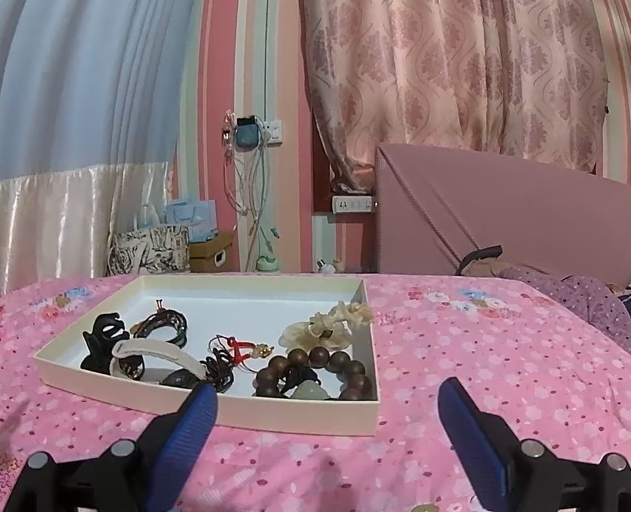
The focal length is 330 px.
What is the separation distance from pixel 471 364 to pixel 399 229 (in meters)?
0.87

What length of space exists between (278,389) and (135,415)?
12.1 cm

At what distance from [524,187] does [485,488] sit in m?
1.34

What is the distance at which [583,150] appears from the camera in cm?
108.7

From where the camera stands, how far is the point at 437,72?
3.383 feet

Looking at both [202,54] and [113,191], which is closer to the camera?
[113,191]

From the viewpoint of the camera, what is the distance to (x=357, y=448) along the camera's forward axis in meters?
0.19

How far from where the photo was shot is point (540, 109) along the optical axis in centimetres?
106.2

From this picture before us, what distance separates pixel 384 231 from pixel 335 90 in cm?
52.5

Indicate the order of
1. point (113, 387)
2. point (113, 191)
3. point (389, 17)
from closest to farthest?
1. point (113, 387)
2. point (113, 191)
3. point (389, 17)

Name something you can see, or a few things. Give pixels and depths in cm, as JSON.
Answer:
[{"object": "tray", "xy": [239, 413], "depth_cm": 20.4}]

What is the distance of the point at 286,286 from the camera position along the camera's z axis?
0.43 meters

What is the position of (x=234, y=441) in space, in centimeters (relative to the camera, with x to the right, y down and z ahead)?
(-5.8, 12.7, 19.7)

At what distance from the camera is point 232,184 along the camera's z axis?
121.4 cm

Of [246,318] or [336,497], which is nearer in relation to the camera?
[336,497]

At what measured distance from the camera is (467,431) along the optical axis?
0.07 m

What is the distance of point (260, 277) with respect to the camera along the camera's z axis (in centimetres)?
43.4

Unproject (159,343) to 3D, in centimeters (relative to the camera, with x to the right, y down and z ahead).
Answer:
(-12.6, 6.7, 23.7)
